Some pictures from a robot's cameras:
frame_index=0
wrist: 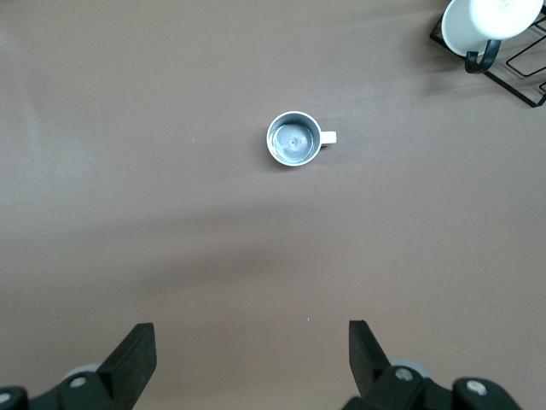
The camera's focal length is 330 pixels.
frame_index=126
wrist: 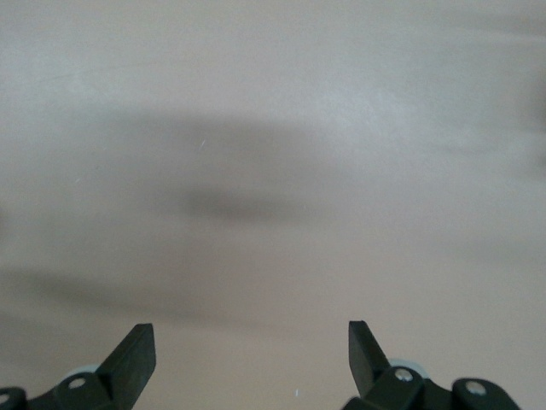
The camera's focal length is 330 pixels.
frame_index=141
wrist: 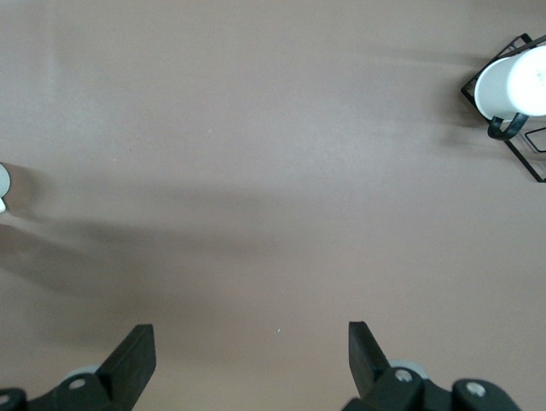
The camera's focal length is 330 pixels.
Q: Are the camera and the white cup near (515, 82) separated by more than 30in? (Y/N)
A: N
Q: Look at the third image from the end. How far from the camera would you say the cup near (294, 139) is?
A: 23.0in
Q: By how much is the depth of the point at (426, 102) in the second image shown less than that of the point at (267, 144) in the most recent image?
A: 8.0in
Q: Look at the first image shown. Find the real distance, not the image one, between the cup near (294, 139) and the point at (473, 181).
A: 12.9in
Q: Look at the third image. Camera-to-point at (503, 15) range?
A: 21.6in
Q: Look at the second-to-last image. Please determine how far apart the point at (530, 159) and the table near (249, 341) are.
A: 17.5in
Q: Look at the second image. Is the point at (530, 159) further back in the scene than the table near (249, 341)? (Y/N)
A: N
